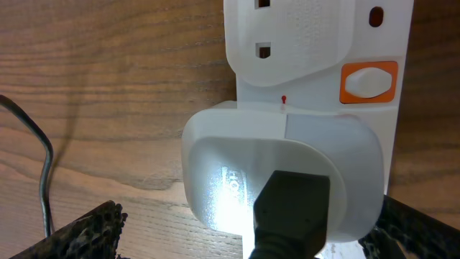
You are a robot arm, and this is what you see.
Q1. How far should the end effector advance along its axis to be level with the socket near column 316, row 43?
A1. The socket near column 316, row 43 is 1.8 centimetres ahead.

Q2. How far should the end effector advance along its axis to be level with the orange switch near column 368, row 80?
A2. The orange switch near column 368, row 80 is 1.5 centimetres ahead.

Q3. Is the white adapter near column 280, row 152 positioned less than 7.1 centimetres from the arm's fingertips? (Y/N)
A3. Y

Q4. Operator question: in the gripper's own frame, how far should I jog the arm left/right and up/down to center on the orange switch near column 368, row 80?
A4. You'd move 5.3 centimetres to the right and 5.1 centimetres up.

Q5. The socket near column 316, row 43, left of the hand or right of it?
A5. I'm going with right.

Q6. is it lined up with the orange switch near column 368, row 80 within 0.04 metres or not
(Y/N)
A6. N

